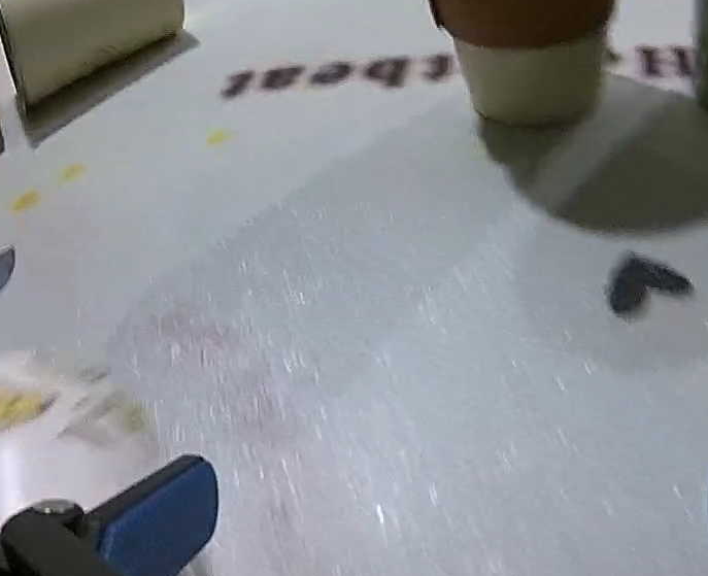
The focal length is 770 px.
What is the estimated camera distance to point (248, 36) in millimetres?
399

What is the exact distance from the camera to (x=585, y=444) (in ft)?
0.59

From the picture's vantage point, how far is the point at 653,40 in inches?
12.08

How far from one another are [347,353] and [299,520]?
0.177 ft

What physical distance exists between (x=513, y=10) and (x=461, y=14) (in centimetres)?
2.1

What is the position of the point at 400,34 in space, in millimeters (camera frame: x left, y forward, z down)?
(-20, 360, -123)

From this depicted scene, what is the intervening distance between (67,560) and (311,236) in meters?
0.19

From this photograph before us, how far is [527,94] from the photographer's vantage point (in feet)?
0.88

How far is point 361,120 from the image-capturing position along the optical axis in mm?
309

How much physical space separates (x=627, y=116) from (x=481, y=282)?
0.10 m

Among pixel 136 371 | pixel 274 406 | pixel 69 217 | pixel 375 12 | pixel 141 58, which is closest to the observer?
pixel 274 406

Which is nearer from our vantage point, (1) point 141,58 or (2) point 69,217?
(2) point 69,217

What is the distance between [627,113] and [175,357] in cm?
18.4

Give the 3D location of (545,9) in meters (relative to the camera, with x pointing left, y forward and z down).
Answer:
(-0.062, 0.239, -0.094)

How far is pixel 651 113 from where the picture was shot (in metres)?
0.27

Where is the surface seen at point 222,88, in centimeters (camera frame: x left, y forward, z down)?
(6.6, 36.1, -9.6)

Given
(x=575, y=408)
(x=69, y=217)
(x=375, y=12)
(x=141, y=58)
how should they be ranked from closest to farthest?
(x=575, y=408)
(x=69, y=217)
(x=375, y=12)
(x=141, y=58)

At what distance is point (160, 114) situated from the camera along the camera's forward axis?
356mm

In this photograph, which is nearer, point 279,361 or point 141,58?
point 279,361

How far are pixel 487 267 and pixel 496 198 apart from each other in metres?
0.03

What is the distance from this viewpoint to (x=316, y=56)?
361 mm

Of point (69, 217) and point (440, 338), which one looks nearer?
point (440, 338)

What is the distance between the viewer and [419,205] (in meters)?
0.26
